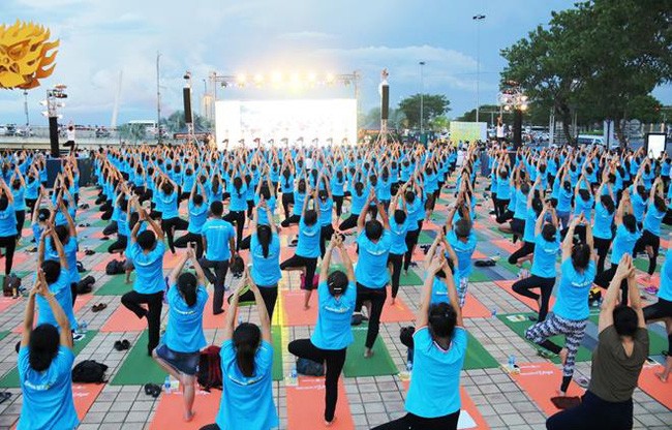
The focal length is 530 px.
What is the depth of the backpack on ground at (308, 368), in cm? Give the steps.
Edge pixels: (295, 366), (324, 369)
Real size ≈ 35.8 cm
Size in pixels = √((324 - 295)² + (369 - 366)²) = 29 px
Depth = focal length × real size / size in pixels = 530 × 35.8 / 29 = 654.3 cm
